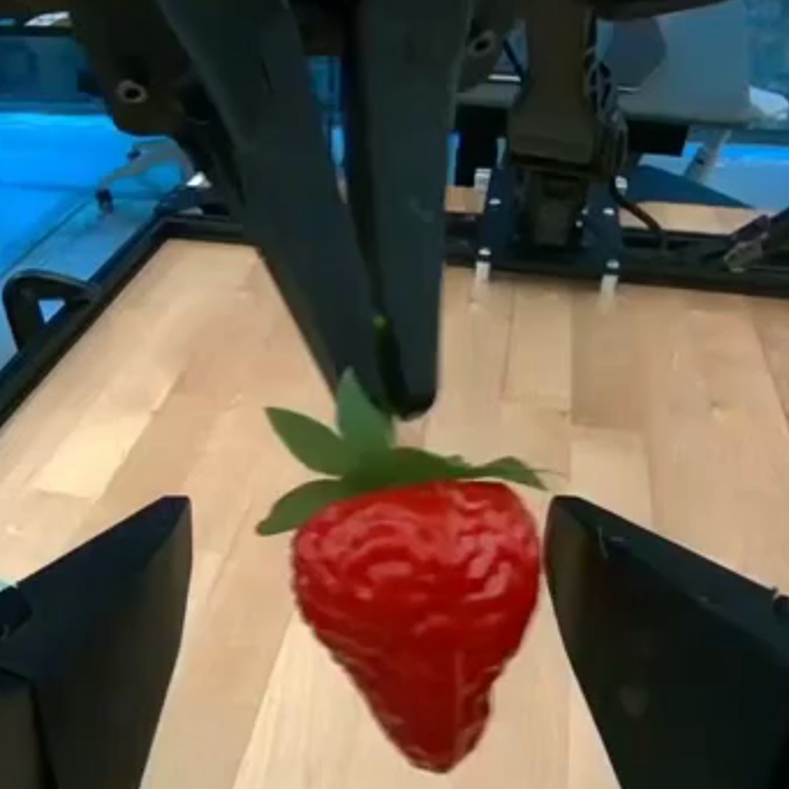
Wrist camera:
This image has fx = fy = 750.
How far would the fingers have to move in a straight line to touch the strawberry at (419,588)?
roughly 1.9 centimeters

